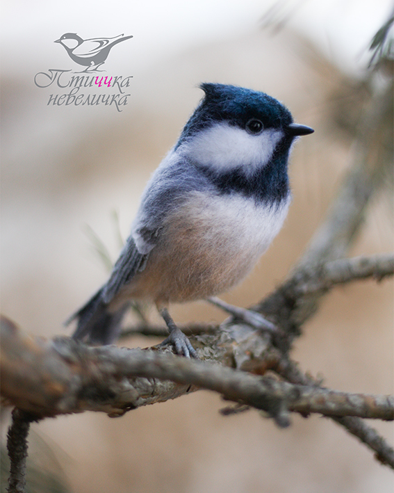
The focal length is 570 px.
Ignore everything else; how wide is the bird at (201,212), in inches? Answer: 1.6 inches
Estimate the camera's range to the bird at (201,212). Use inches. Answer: 6.6 inches
